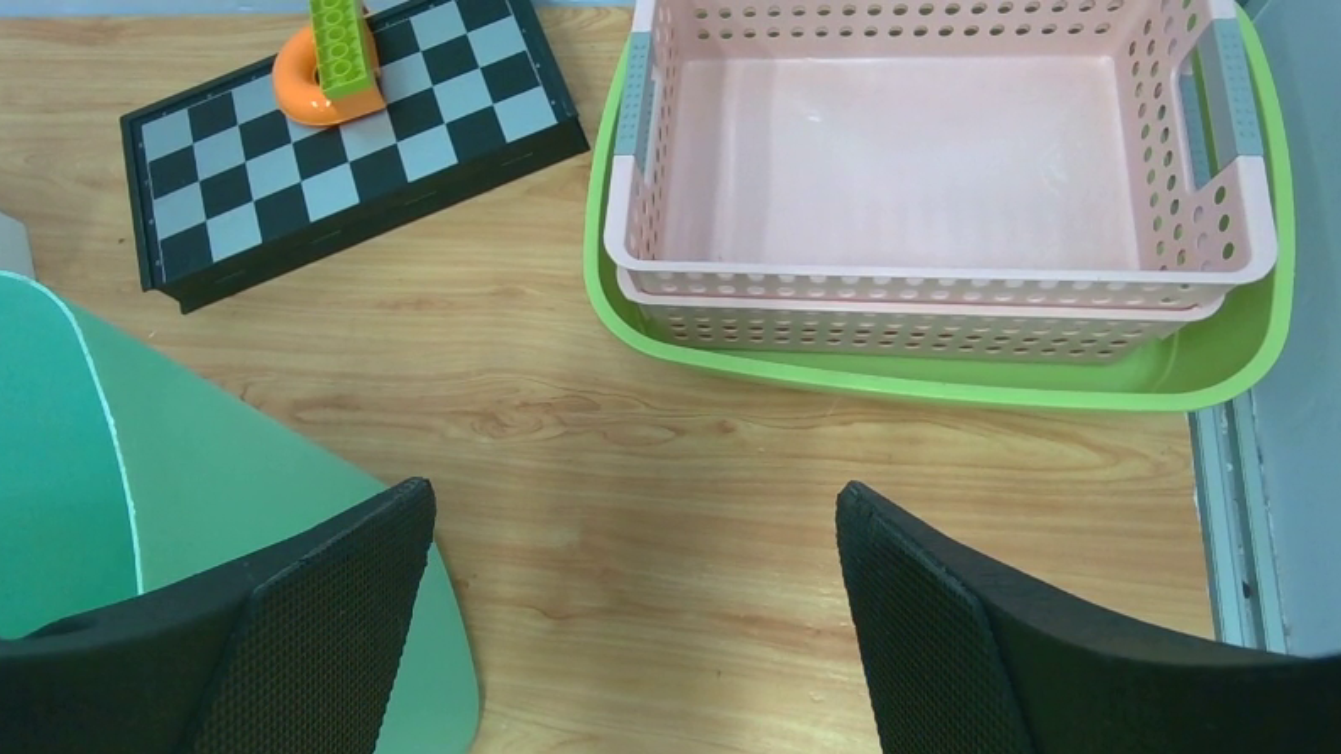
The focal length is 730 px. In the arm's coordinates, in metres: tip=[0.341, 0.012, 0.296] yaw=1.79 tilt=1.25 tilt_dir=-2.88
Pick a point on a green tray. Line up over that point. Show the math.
Green tray: pixel (1198, 367)
Going straight down, the gripper lands at: (711, 619)
Gap right in the image ≈ 0.257 m
Gap up in the image ≈ 0.120 m
Image right, in the arm's axes = (cos(yaw), sin(yaw)) = (cos(1.79), sin(1.79)) = (-0.217, 0.976)
Image up, in the arm's axes = (-sin(yaw), cos(yaw)) = (-0.976, -0.217)
Move = gap right × image right + gap up × image up = 0.257 × (-0.217, 0.976) + 0.120 × (-0.976, -0.217) = (-0.173, 0.225) m
Goal = tip + move = (0.341, 0.012) + (-0.173, 0.225) = (0.168, 0.237) m
Length of the move = √((-0.173)² + 0.225²) = 0.284 m
Lined up to begin with (within 0.02 m)? 0.284 ≥ 0.02, so no
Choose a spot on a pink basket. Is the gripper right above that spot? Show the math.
Pink basket: pixel (908, 152)
Going straight down, the gripper lands at: (711, 619)
Gap right in the image ≈ 0.129 m
Gap up in the image ≈ 0.269 m
Image right, in the arm's axes = (cos(yaw), sin(yaw)) = (cos(1.79), sin(1.79)) = (-0.217, 0.976)
Image up, in the arm's axes = (-sin(yaw), cos(yaw)) = (-0.976, -0.217)
Move = gap right × image right + gap up × image up = 0.129 × (-0.217, 0.976) + 0.269 × (-0.976, -0.217) = (-0.291, 0.068) m
Goal = tip + move = (0.341, 0.012) + (-0.291, 0.068) = (0.050, 0.080) m
Length of the move = √((-0.291)² + 0.068²) = 0.299 m
Lined up (within 0.02 m)? 0.299 ≥ 0.02, so no
